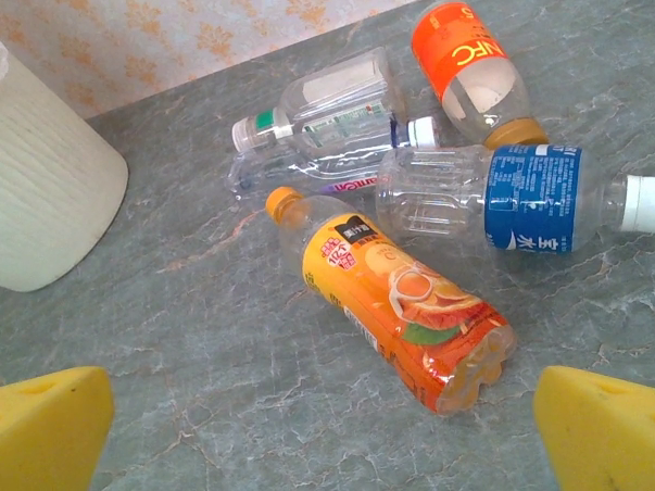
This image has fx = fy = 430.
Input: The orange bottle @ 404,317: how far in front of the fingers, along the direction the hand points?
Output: ~11.4cm
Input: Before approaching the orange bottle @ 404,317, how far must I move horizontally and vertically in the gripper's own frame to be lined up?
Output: 4.4cm to the right, 7.0cm down
